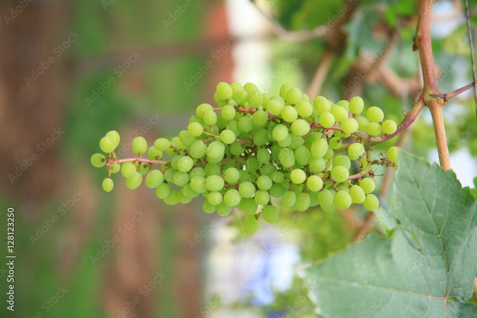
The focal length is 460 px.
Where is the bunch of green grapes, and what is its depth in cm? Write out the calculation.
Pixel: (260, 153)
Endpoints: (93, 163), (396, 148)
Apparent span = √((396 - 93)² + (163 - 148)²) = 303 px
Actual span ≈ 17.0 cm
Distance from the camera = focal length · actual span / apparent span = 460 · 17.0 / 303 = 25.8 cm
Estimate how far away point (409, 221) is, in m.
0.24
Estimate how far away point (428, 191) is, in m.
0.24
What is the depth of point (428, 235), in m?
0.25
